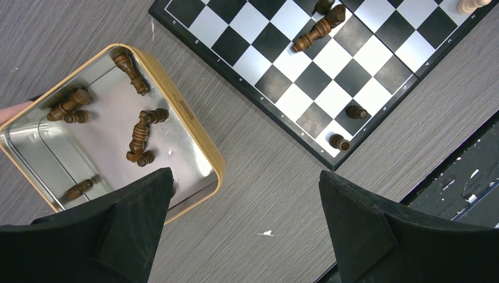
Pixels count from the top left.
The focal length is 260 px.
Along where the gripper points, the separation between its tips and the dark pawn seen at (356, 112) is 4.7 in.
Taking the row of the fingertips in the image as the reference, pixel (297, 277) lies below it.
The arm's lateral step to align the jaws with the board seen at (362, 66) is 5.1 in to the right.
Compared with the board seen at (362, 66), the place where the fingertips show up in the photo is lower.
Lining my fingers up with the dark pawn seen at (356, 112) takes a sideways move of 4.7 in to the right.
